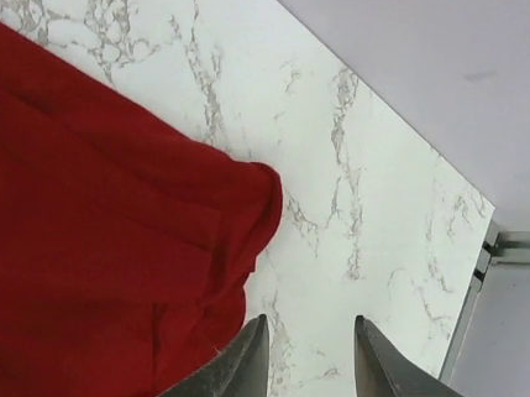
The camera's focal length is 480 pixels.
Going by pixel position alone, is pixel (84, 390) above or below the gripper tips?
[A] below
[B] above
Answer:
A
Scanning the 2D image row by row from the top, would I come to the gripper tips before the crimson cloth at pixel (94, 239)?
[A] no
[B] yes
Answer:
A
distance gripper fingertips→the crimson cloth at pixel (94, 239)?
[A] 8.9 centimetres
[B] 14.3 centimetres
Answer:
B
